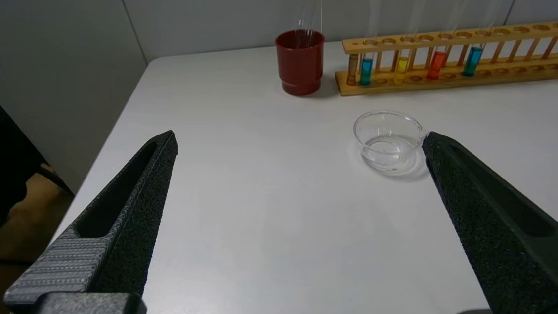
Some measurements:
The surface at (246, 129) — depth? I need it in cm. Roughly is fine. Roughly 49 centimetres
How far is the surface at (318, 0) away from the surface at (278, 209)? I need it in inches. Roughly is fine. Roughly 19 inches
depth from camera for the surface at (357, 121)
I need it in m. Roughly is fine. Roughly 0.43 metres
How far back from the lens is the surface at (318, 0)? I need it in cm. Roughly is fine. Roughly 65 centimetres
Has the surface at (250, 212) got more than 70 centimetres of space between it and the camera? No
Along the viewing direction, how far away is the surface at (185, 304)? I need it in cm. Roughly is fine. Roughly 31 centimetres
